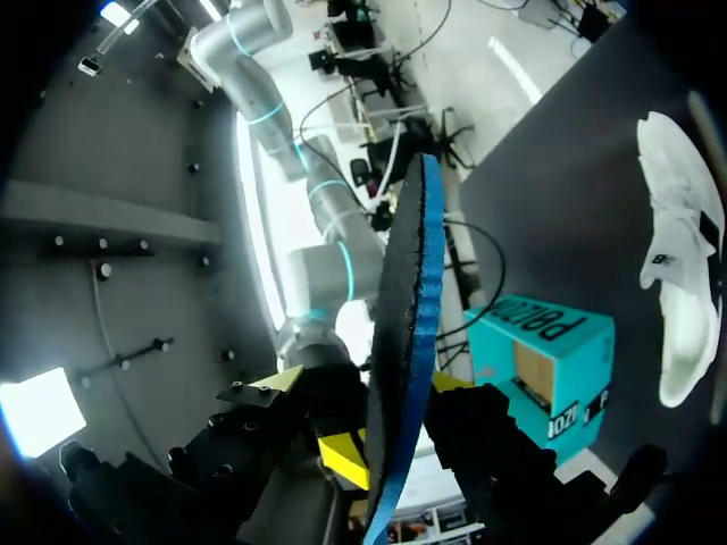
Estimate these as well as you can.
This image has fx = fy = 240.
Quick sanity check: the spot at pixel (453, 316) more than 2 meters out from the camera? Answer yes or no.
Yes

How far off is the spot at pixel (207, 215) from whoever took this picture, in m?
2.78 meters

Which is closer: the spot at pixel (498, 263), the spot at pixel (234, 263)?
The spot at pixel (498, 263)

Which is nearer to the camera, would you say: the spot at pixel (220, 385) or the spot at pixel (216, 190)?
The spot at pixel (220, 385)

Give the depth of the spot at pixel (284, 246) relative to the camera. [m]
3.18 meters

